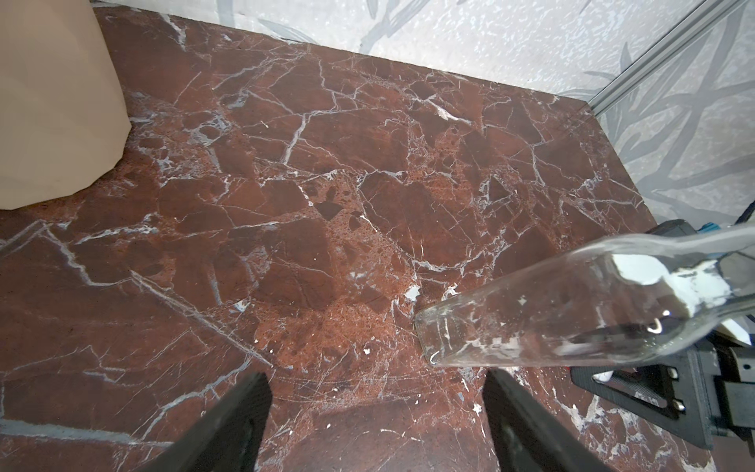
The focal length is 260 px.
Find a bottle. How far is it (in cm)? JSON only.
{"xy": [622, 300], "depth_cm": 12.3}
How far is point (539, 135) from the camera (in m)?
0.51
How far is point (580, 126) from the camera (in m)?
0.57
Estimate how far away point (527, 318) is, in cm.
16.0
